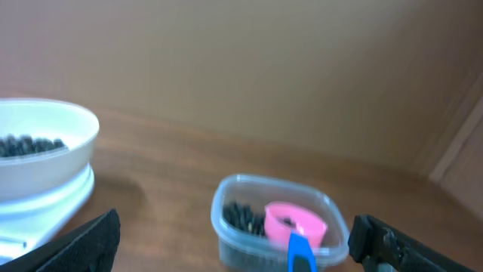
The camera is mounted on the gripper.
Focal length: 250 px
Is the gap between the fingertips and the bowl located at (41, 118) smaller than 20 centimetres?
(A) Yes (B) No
(B) No
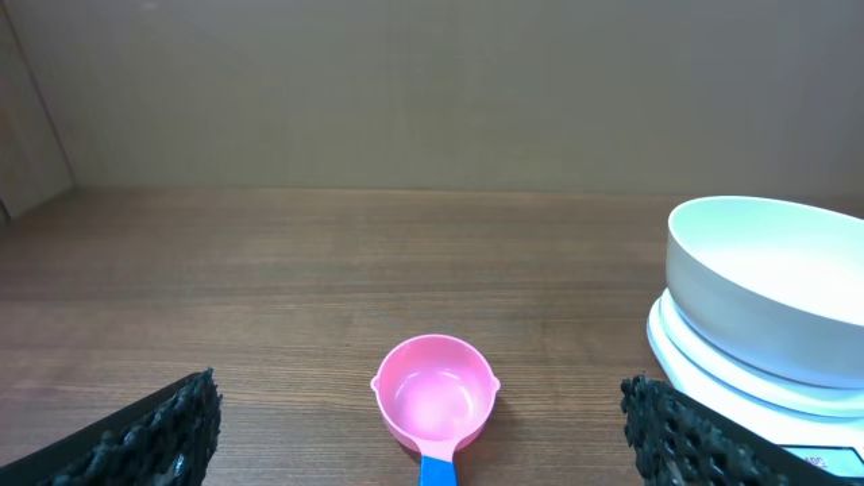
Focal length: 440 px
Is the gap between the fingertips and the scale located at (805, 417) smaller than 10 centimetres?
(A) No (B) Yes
(A) No
